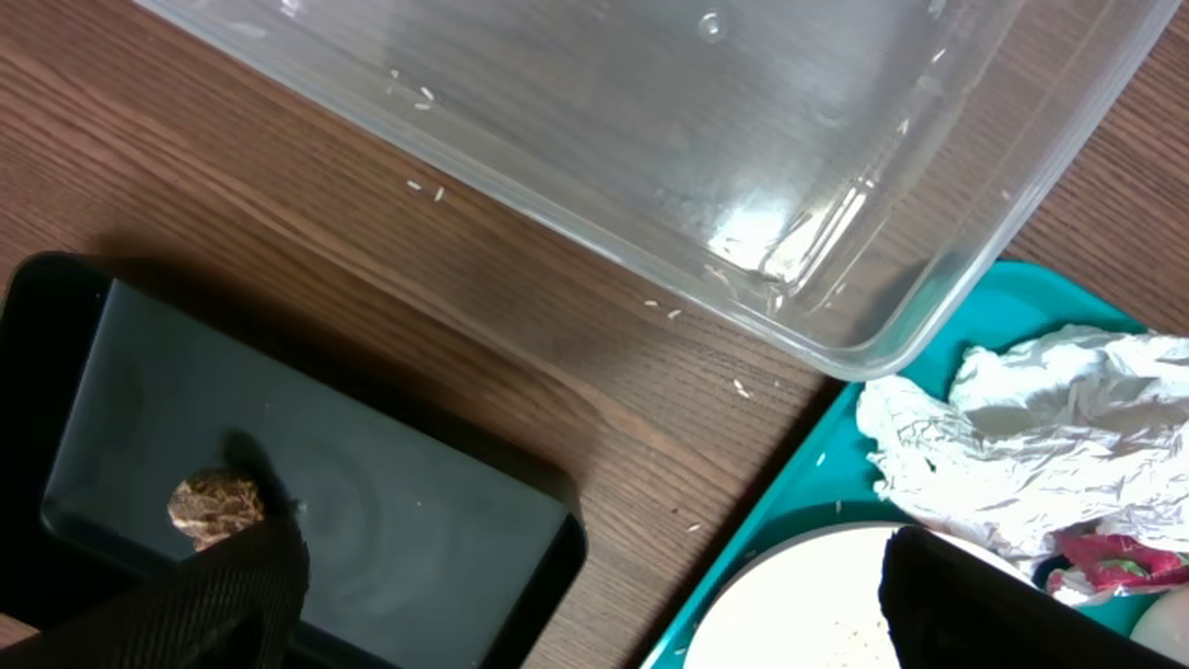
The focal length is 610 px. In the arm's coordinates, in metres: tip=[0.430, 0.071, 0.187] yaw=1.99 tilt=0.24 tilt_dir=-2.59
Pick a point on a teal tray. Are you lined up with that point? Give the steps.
Teal tray: pixel (1026, 300)
Where the gripper would land: (608, 320)
Gap right in the picture ≈ 0.185 m
Gap up in the picture ≈ 0.015 m
Picture right, in the arm's axes = (cos(yaw), sin(yaw)) = (cos(1.99), sin(1.99)) = (-0.407, 0.913)
Picture up, in the arm's axes = (-sin(yaw), cos(yaw)) = (-0.913, -0.407)
Move = gap right × picture right + gap up × picture up = 0.185 × (-0.407, 0.913) + 0.015 × (-0.913, -0.407) = (-0.089, 0.163) m
Goal = tip + move = (0.430, 0.071) + (-0.089, 0.163) = (0.341, 0.234) m
Distance to move = √((-0.089)² + 0.163²) = 0.186 m
Lined up (within 0.02 m)? 0.186 ≥ 0.02, so no
